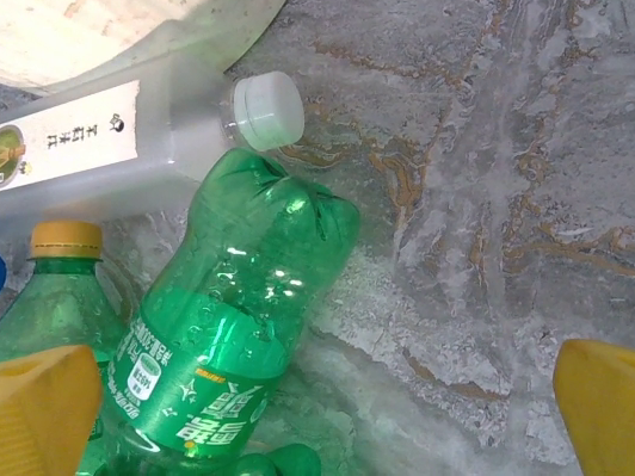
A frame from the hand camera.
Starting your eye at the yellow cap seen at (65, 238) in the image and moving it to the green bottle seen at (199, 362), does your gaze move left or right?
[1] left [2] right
2

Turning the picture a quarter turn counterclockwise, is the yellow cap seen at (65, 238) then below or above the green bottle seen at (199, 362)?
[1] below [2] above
1

